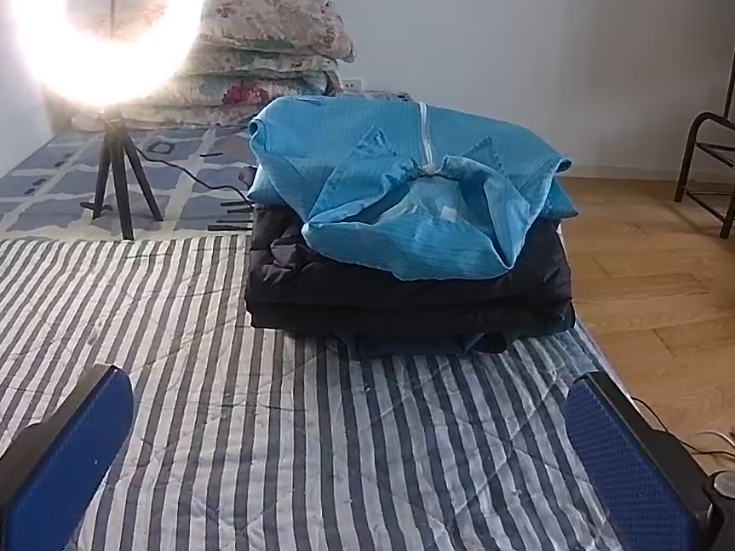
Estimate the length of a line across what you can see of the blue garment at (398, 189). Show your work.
True span ≈ 31.4 cm
Endpoints: (256, 176), (572, 206)
Span in the image = √((572 - 256)² + (206 - 176)²) = 317 px
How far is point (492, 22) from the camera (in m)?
1.736
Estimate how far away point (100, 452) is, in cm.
9.4
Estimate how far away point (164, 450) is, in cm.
40.0
